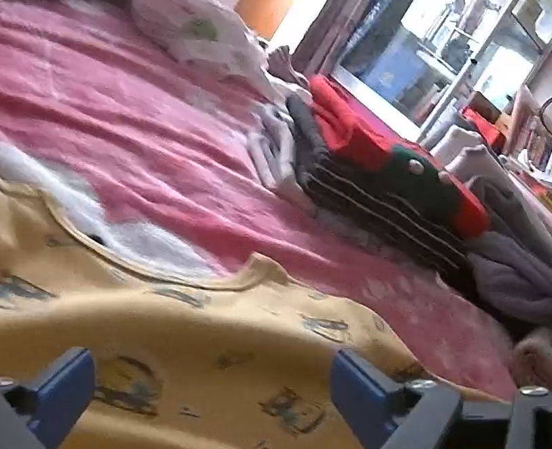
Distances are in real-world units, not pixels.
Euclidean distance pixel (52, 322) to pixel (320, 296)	18.6 centimeters
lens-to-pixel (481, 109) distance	181.8 centimeters
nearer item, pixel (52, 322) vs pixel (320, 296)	Pixel (52, 322)
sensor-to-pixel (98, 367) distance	19.6 centimeters
